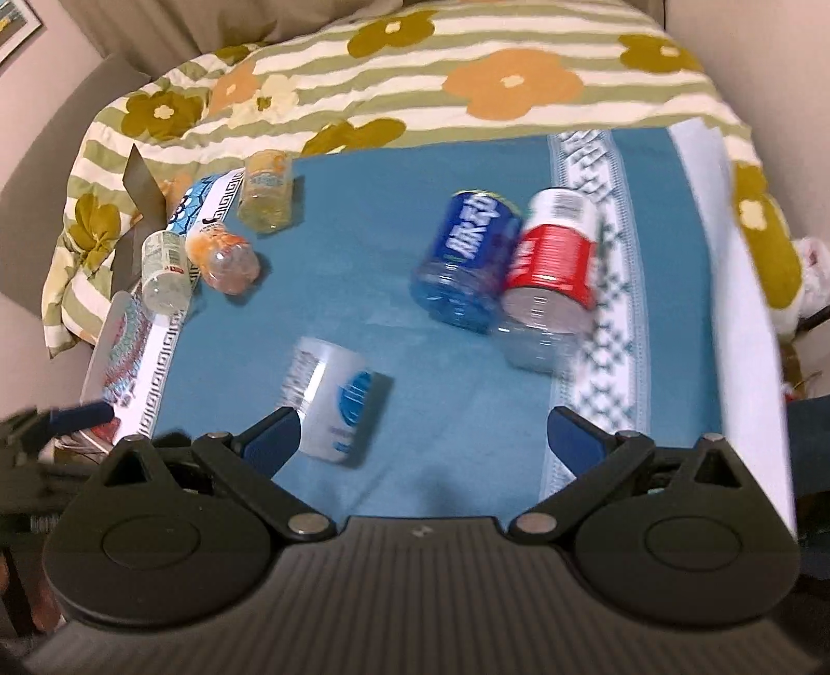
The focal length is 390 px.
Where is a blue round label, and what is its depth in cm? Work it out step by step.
Position in the image: (353, 394)
Endpoints: (344, 421), (359, 372)
Span in pixels = √((359 - 344)² + (421 - 372)²) = 51 px
Real span ≈ 3.5 cm
Depth = focal length · real span / span in pixels = 390 · 3.5 / 51 = 26.8 cm
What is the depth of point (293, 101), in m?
0.888
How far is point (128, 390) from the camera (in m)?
0.372
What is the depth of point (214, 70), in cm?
112.6
